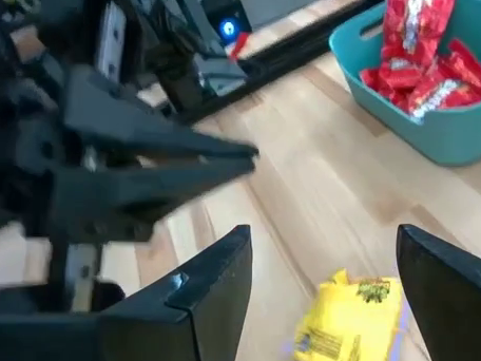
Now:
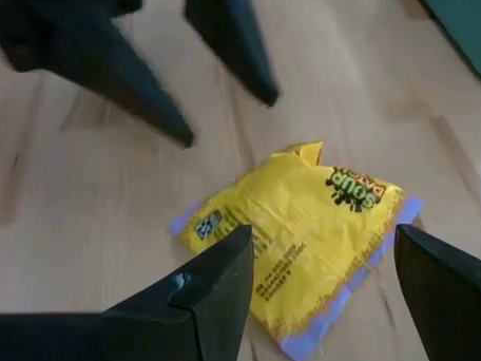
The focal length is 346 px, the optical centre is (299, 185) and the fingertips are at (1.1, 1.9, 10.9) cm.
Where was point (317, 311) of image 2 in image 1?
out of view
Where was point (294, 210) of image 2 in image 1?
[347, 317]
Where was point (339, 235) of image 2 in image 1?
[376, 321]
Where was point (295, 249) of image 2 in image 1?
[356, 340]
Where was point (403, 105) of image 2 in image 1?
[390, 206]
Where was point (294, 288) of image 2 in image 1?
[366, 360]
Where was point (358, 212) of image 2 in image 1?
[380, 303]
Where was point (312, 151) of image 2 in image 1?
[342, 276]
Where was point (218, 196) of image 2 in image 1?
[302, 324]
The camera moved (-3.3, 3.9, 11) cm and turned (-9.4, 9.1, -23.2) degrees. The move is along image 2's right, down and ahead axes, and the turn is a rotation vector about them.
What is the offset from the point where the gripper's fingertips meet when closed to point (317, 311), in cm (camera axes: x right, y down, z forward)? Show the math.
Same point in image 1: out of view, so can't triangulate
Depth by eye ≈ 12.9 cm
Right of the camera = (x - centre x) · depth / focal length = (317 - 299) · 12.9 / 346 = 0.7 cm
Down from the camera = (y - centre y) · depth / focal length = (311 - 185) · 12.9 / 346 = 4.7 cm
Offset = (right, down, depth) - fingertips = (0.7, 4.7, 12.9) - (1.1, 1.9, 10.9) = (-0.4, 2.8, 2.0) cm
Would the fingertips close on that exact spot? no
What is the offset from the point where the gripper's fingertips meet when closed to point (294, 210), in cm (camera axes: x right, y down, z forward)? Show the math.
Same point in image 1: (347, 317)
Lens distortion: small
With the camera's turn undone = (347, 317) rotated by (9.4, -9.1, 23.2) degrees = (250, 254)
Shift in x = 250 - 294 = -44 px
Pixels from centre = 250 - 299 = -49 px
Depth = (focal length · move right - pixels from centre · move ahead) / shift = (346 · (-3.3) - (-49) · 11) / (-44) = (-1141.8 - (-539)) / (-44) = -602.8 / (-44) = 13.7 cm
Right of the camera = (x - centre x) · depth / focal length = (294 - 299) · 13.7 / 346 = -0.2 cm
Down from the camera = (y - centre y) · depth / focal length = (210 - 185) · 13.7 / 346 = 1.0 cm
Offset = (right, down, depth) - fingertips = (-0.2, 1.0, 13.7) - (1.1, 1.9, 10.9) = (-1.3, -0.9, 2.8) cm
Would the fingertips close on that exact spot? no
